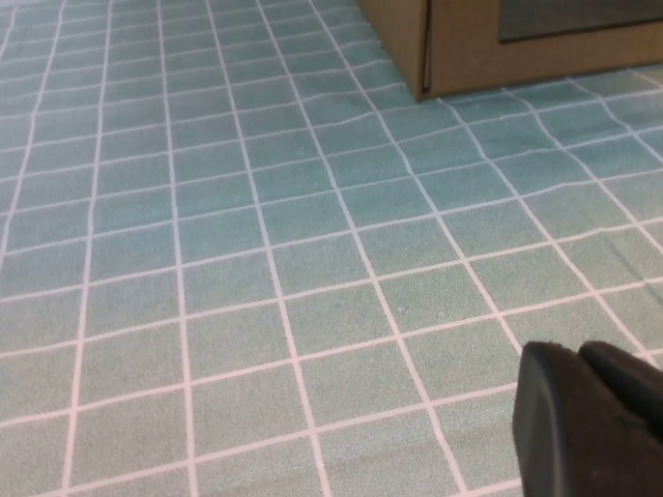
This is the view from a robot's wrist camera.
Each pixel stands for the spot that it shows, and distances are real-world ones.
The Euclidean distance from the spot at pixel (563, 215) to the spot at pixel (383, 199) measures 4 inches.
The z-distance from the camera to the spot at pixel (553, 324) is 11 inches.
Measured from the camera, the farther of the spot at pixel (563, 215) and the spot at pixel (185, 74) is the spot at pixel (185, 74).
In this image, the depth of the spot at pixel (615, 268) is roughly 12 inches.
